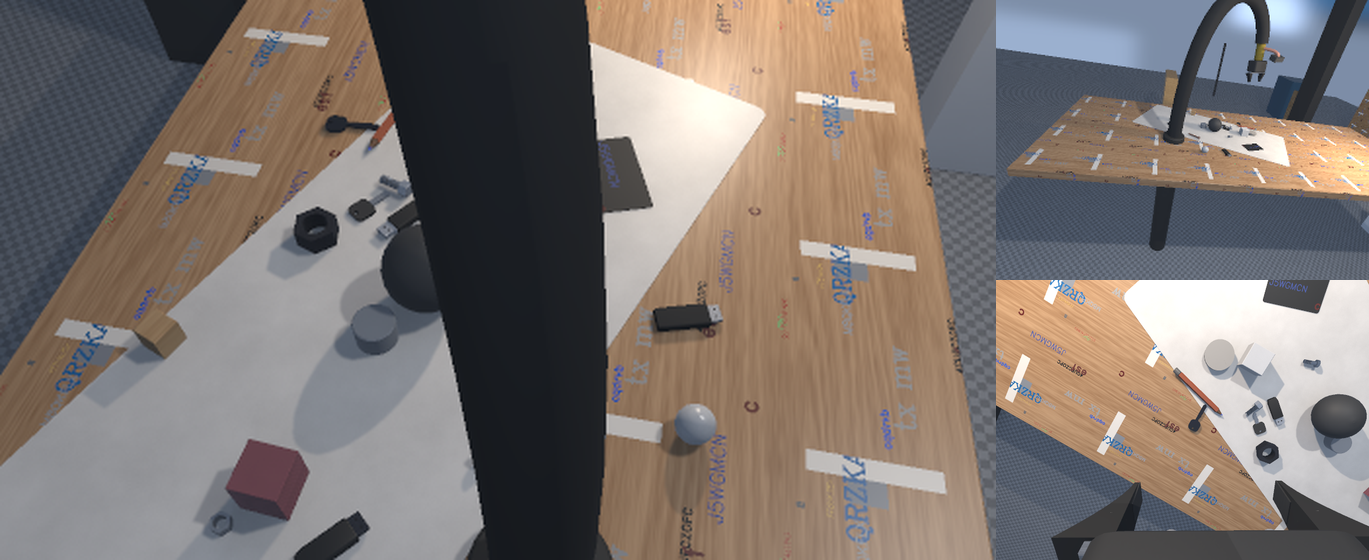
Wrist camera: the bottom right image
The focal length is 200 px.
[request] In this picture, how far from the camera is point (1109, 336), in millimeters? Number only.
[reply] 330
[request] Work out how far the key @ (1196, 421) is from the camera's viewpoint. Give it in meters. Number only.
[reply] 0.350
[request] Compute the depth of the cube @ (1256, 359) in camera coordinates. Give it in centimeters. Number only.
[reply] 29.3
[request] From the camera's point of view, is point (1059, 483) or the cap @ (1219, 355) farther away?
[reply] point (1059, 483)
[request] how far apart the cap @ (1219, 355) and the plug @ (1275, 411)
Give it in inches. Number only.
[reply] 5.1
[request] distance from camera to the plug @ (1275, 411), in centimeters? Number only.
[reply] 33.4
